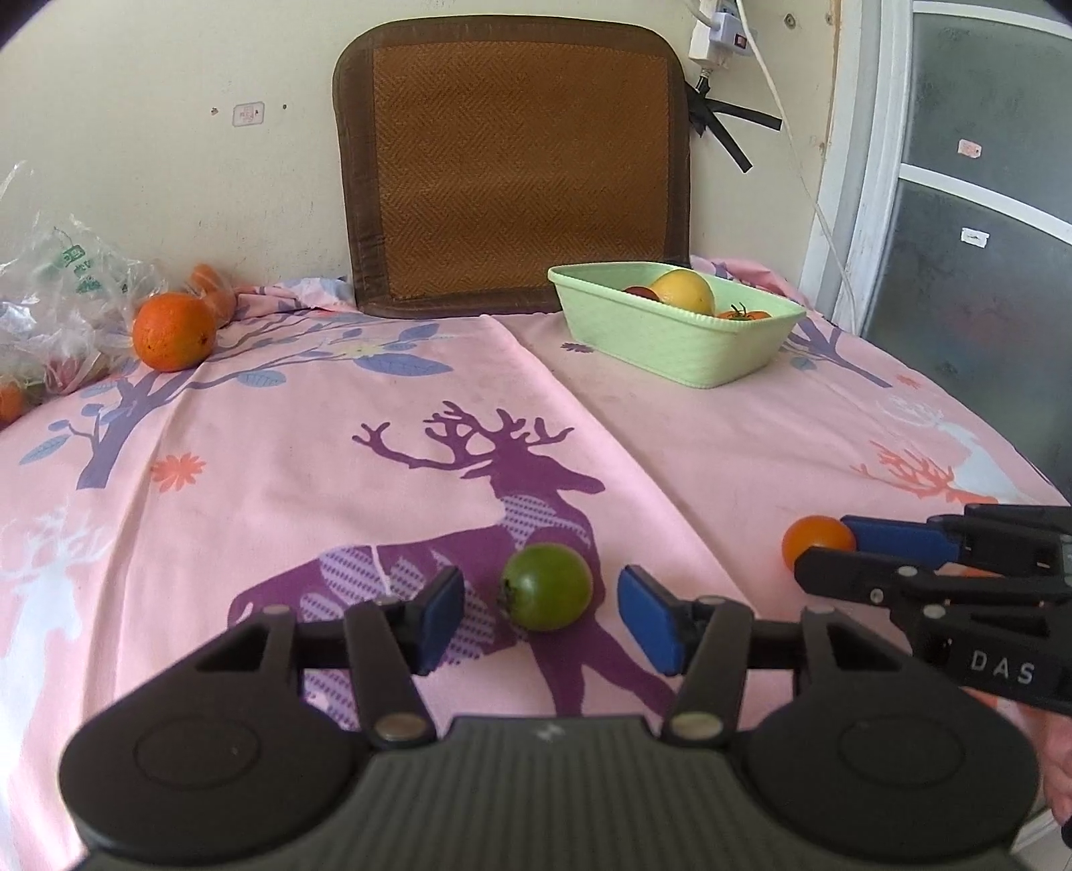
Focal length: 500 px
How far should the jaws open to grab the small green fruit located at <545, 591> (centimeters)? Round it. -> Maybe 3 centimeters.
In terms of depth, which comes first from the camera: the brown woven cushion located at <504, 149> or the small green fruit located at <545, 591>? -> That would be the small green fruit.
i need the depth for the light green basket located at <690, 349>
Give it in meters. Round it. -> Close to 0.30 meters.
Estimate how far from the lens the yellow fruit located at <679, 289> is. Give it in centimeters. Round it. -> Its depth is about 34 centimeters.
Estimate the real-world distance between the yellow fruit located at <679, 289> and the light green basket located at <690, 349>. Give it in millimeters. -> Looks like 65 millimeters.
